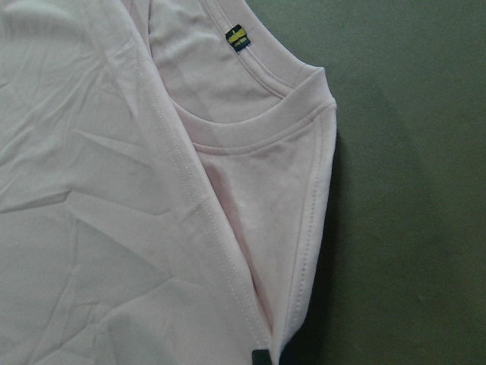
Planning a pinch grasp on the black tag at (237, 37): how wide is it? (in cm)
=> 1.2 cm
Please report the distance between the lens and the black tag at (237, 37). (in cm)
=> 22.7 cm
